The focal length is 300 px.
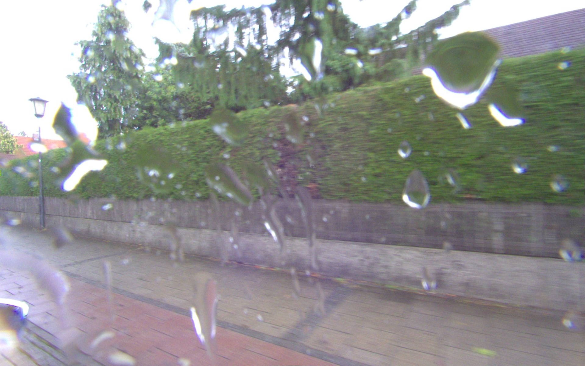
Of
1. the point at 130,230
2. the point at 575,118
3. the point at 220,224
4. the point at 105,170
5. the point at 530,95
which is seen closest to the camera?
the point at 575,118

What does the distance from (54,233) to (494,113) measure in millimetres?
11183

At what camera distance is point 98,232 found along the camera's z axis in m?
7.89

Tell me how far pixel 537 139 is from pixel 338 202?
2311 mm

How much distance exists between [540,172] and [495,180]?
0.39 meters

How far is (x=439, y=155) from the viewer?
3578 millimetres

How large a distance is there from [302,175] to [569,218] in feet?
10.2

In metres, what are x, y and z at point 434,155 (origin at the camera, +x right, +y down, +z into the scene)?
(1.70, -0.38, 3.60)

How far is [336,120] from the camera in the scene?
14.0 ft

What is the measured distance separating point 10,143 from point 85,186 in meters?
30.6

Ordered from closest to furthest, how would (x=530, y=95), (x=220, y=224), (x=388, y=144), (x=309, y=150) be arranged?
(x=530, y=95) < (x=388, y=144) < (x=309, y=150) < (x=220, y=224)

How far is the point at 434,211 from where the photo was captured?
3.68 m

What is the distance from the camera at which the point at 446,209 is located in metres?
3.60

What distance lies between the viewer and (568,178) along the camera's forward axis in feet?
9.80

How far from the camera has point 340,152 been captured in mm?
4199

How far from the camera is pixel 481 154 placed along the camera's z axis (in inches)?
132

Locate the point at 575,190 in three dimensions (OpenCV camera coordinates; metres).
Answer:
(2.80, 0.02, 2.97)

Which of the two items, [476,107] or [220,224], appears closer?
[476,107]

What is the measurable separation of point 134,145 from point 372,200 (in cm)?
557

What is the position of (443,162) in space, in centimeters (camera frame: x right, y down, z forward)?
(180, -30, 356)

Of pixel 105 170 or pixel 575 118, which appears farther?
pixel 105 170

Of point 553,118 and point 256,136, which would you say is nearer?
point 553,118

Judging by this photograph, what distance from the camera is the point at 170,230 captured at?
20.4 ft
